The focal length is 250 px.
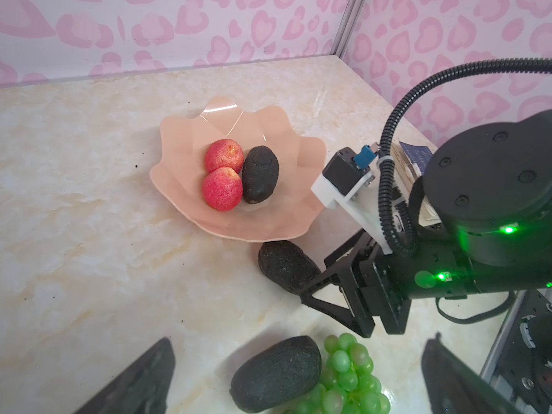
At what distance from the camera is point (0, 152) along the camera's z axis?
1.150 feet

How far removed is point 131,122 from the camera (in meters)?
0.428

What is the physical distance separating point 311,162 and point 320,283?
0.725ft

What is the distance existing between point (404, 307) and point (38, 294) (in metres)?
0.355

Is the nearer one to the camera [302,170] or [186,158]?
[186,158]

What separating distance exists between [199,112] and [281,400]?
438mm

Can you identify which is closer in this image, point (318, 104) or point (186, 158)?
point (186, 158)

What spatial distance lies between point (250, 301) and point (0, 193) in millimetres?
314

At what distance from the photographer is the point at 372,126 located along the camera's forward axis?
0.597 m

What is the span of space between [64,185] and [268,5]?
53.3cm

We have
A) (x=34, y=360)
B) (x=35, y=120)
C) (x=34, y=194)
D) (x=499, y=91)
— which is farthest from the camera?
(x=499, y=91)

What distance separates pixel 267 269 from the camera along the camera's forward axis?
0.310 meters

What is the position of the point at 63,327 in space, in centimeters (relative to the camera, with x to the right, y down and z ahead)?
(-20.5, 11.0, 26.3)

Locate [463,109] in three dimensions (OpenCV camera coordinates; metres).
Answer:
(0.477, -0.232, 0.602)

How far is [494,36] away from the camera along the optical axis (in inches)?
20.13

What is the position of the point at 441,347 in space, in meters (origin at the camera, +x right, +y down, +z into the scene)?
(0.056, 0.044, 0.080)

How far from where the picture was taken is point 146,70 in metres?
0.532

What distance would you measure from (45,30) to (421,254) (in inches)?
23.30

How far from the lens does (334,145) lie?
1.715 feet

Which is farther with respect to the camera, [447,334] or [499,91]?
[499,91]

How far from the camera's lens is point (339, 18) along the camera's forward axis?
28.66 inches

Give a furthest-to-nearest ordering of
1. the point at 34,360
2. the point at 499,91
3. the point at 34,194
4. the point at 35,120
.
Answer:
the point at 499,91 → the point at 35,120 → the point at 34,194 → the point at 34,360

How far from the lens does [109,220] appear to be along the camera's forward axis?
33.1 cm
